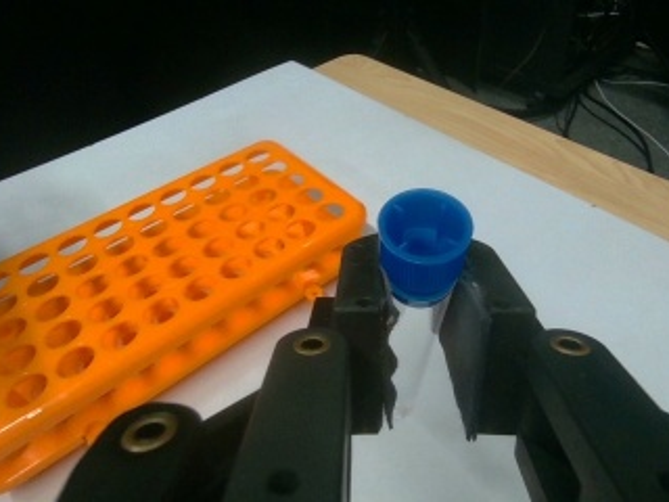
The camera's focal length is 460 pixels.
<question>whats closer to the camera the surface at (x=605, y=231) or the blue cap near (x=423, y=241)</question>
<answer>The blue cap near (x=423, y=241).</answer>
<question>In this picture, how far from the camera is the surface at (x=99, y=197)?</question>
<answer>41.2 cm.</answer>
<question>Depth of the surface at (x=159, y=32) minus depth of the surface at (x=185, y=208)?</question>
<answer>72.6 cm.</answer>
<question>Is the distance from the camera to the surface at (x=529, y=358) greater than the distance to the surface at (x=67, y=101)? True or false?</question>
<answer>False.</answer>
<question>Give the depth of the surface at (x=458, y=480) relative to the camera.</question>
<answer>21.4 cm.</answer>
